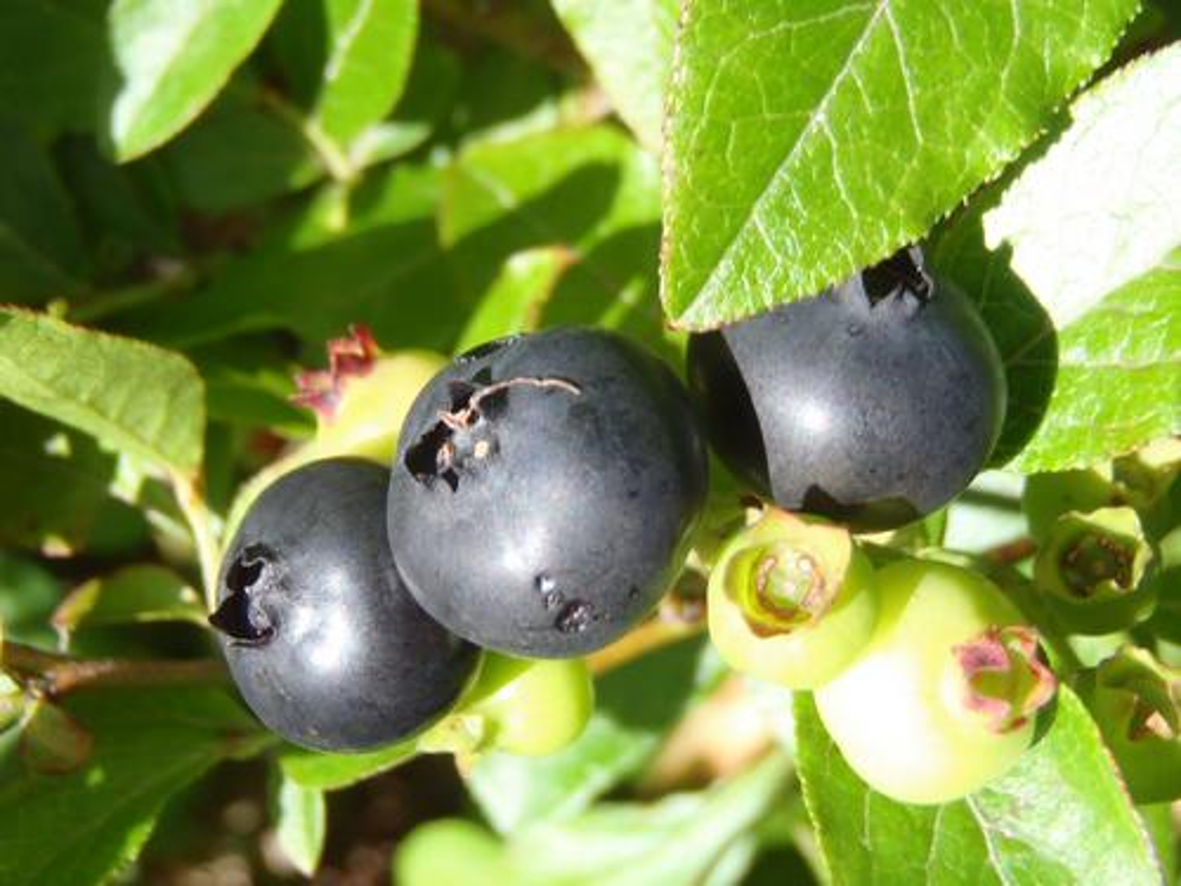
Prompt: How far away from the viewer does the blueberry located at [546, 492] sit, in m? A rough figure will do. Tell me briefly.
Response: The z-distance from the camera to the blueberry located at [546, 492] is 0.09 metres.

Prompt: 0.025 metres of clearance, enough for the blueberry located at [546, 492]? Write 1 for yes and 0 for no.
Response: 1

